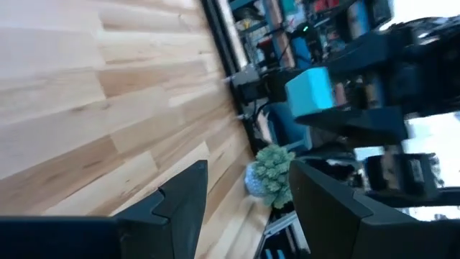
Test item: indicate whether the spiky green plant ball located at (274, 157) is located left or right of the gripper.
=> right
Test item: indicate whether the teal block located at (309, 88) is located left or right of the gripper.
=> right
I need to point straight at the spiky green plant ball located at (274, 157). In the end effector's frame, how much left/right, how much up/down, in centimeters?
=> right: 8.8 centimeters, down: 18.8 centimeters
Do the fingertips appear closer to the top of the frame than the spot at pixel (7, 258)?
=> yes
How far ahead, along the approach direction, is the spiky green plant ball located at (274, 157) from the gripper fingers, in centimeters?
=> 39.4 centimeters
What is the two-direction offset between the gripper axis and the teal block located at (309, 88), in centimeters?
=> right: 5.1 centimeters, up: 2.4 centimeters
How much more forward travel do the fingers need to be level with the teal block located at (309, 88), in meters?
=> 0.089 meters
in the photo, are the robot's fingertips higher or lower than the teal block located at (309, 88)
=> lower
